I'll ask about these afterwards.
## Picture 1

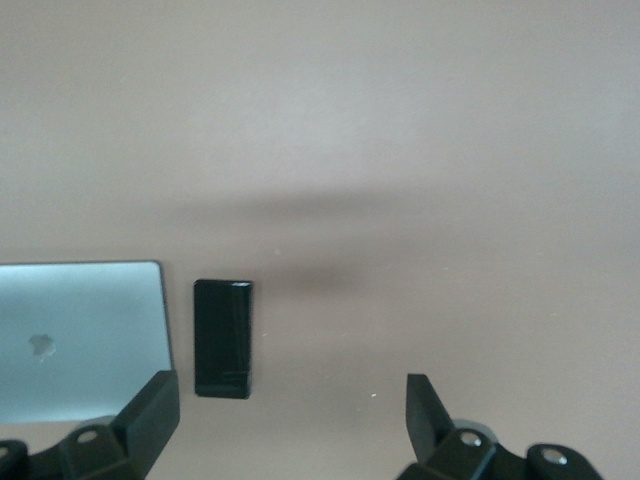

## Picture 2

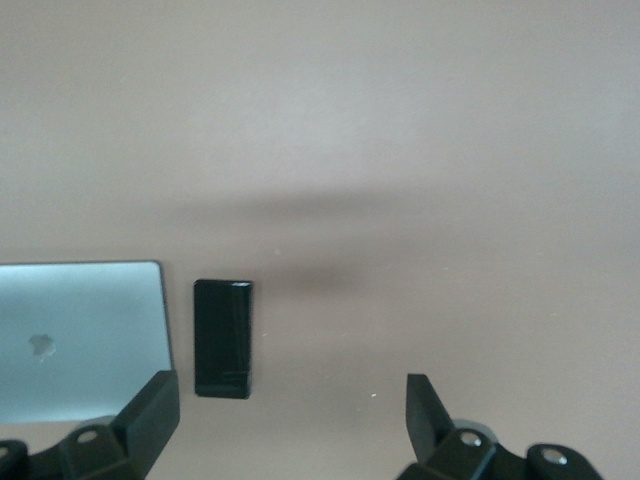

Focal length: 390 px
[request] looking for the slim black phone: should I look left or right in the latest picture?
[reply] Left.
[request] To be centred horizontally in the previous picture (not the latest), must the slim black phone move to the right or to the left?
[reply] Right.
